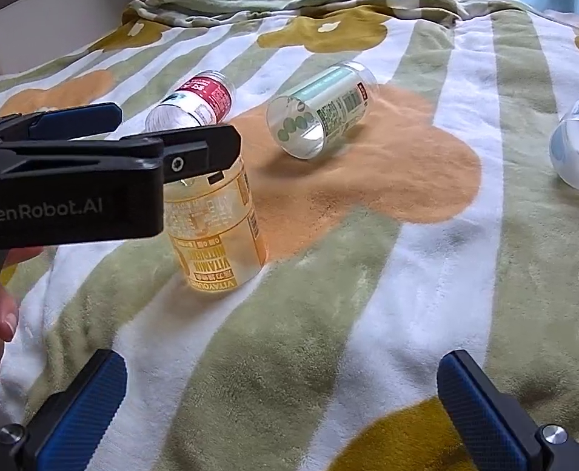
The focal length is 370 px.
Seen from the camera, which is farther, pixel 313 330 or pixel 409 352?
pixel 313 330

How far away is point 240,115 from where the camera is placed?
0.420m

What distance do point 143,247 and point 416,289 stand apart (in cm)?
19.7

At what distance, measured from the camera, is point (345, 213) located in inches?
10.06

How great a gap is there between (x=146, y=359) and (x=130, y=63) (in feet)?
2.185

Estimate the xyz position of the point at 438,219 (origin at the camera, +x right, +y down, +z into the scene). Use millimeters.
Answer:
(98, -11, 234)

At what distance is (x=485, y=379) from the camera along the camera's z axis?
89 mm

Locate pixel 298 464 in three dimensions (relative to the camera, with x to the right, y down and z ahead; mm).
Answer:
(5, 104, 148)

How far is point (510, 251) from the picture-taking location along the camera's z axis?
199 mm

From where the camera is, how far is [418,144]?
0.301 meters

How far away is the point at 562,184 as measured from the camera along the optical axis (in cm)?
23.3

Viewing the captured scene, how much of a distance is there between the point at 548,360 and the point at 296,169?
23.6cm

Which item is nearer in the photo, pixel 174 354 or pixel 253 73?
pixel 174 354

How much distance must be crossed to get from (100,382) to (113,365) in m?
0.010

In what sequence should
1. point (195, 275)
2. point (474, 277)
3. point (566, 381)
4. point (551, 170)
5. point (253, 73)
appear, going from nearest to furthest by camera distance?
point (566, 381)
point (474, 277)
point (195, 275)
point (551, 170)
point (253, 73)

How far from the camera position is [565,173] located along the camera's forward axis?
0.232m

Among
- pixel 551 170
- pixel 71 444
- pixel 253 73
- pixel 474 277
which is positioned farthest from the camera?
pixel 253 73

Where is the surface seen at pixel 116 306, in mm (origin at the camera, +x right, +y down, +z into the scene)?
(-118, 47, 232)

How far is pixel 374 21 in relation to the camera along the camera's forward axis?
0.567 metres

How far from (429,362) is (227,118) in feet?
1.167

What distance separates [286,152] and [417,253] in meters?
0.163

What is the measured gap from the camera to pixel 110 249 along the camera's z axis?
27.9cm
